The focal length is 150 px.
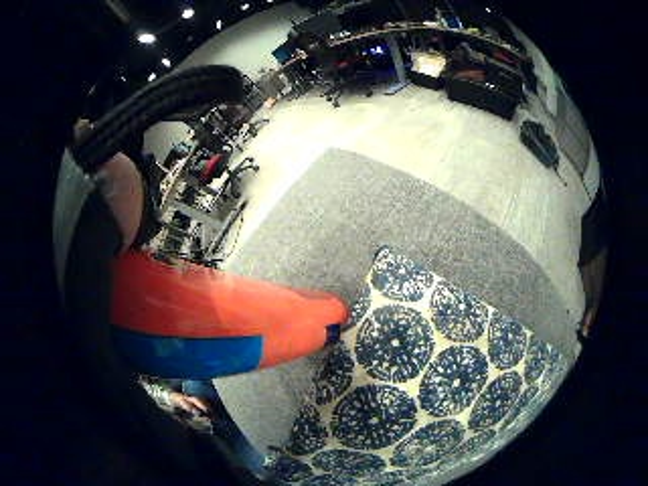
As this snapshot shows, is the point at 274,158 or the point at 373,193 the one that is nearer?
the point at 373,193

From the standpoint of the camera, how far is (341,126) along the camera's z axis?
118.2 centimetres

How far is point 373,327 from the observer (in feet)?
0.238

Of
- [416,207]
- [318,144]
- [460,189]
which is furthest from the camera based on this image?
[318,144]

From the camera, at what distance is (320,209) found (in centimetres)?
17.3

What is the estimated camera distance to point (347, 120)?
1178 millimetres

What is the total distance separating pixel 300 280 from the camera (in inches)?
5.90

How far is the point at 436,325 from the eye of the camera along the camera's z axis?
0.061 m

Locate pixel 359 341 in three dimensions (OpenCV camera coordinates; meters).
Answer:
(0.016, 0.057, 0.070)

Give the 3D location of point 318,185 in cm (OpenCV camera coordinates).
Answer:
(-1.3, -6.2, 19.0)

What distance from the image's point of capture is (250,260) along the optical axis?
0.649 feet

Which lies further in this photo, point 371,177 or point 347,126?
point 347,126

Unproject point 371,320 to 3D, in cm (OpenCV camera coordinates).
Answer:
(2.3, 4.8, 7.5)

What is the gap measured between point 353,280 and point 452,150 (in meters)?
0.990

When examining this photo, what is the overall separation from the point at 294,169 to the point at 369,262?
1311mm

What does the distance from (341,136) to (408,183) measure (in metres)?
1.240

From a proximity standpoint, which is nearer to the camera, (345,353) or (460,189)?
(345,353)

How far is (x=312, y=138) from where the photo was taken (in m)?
1.312

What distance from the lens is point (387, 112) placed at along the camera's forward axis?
995 mm

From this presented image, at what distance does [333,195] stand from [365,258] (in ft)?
0.271

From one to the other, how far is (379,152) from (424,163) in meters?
0.292

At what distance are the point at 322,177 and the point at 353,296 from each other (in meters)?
0.148

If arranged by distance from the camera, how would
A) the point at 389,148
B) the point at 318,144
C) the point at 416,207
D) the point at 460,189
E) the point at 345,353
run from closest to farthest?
the point at 345,353
the point at 416,207
the point at 460,189
the point at 389,148
the point at 318,144
